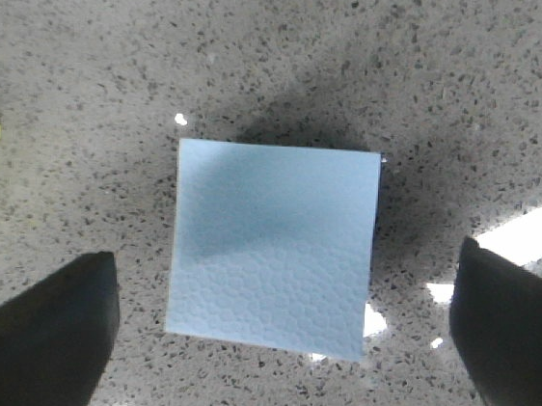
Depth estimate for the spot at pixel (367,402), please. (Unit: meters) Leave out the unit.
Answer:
0.198
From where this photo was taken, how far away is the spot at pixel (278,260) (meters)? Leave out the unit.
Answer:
0.139
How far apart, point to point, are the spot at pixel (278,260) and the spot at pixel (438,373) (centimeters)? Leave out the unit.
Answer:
9.7
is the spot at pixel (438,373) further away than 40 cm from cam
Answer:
no
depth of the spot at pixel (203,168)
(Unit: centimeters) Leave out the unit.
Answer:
14.1
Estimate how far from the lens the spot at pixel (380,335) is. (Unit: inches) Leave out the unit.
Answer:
7.7
